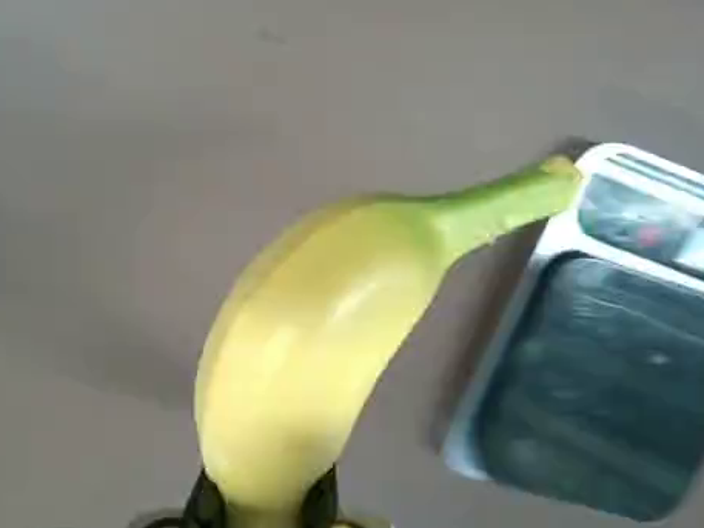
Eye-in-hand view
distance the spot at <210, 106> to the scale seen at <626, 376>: 0.27 metres
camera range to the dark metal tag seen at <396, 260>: no dark metal tag in this image
